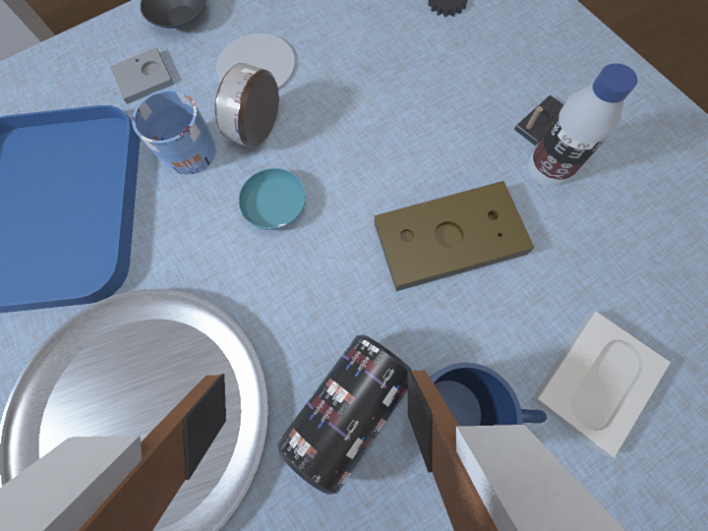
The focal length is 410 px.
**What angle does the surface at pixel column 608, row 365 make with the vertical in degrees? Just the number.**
90

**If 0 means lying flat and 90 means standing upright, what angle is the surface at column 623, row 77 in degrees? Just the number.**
0

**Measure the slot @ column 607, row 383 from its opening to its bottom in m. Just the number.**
0.008

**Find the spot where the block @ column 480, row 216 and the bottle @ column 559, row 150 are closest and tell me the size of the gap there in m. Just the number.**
0.043

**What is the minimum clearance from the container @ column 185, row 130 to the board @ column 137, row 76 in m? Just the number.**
0.076

